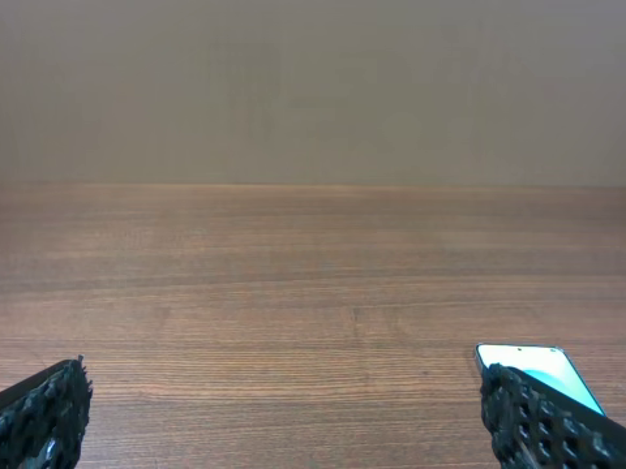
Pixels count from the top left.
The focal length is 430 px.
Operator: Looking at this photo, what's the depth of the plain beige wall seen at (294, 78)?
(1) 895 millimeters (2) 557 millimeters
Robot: 2
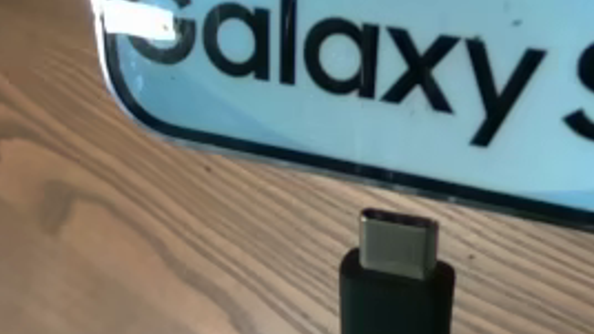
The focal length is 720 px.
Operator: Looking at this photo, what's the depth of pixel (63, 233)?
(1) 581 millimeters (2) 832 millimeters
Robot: 1
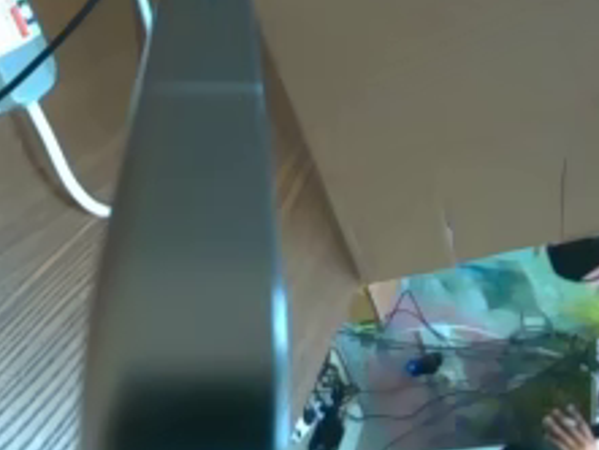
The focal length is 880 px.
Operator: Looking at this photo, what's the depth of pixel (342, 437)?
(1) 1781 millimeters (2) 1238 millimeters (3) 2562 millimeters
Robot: 3
